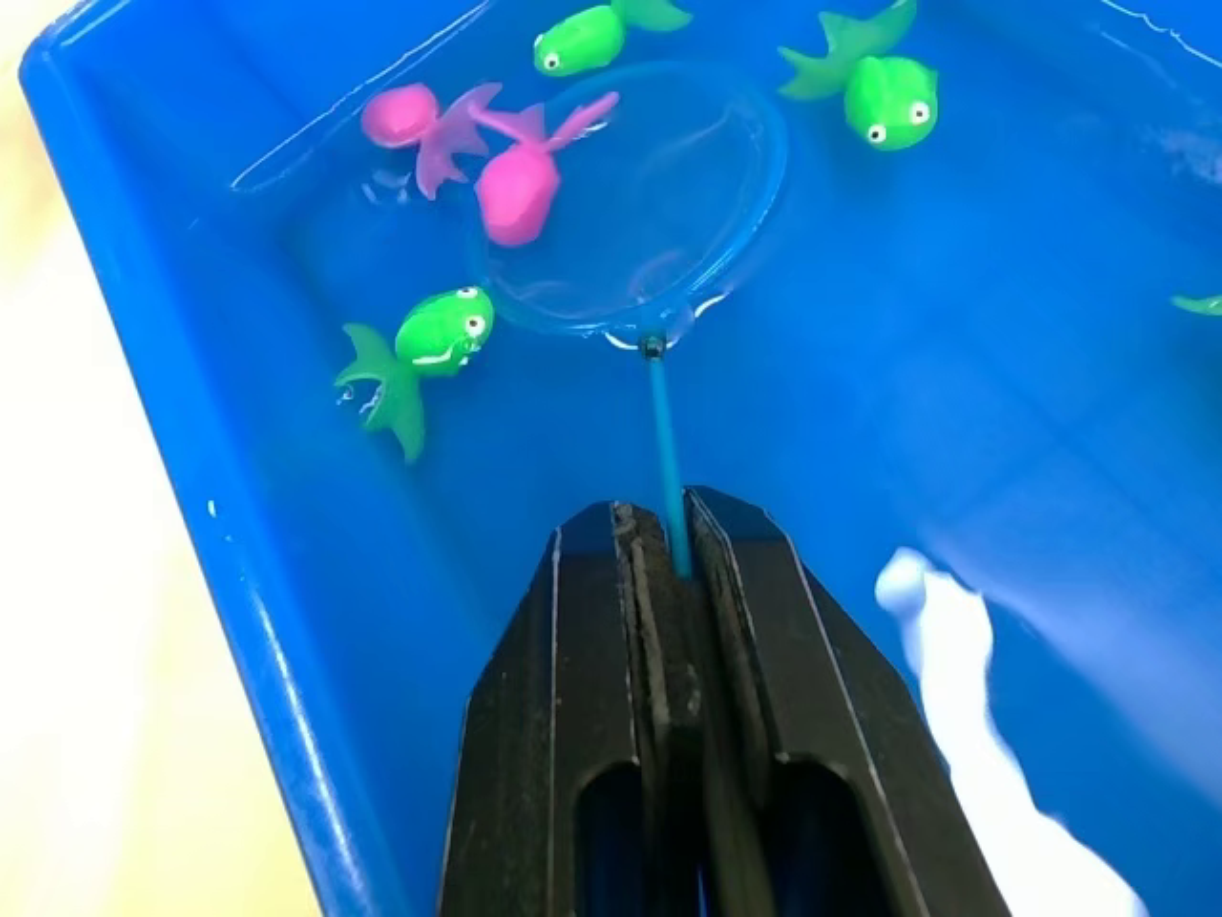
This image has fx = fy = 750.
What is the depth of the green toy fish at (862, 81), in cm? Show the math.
True size ≈ 2.9 cm
Opposite edges: (786, 95), (931, 69)
Size in the image = √((931 − 786)² + (95 − 69)²) = 147 px
Distance = focal length × true size ÷ size in the image = 750 × 2.9 ÷ 147 = 14.8 cm
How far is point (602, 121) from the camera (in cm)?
17.5
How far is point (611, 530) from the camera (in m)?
0.079
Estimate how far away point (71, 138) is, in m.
0.143
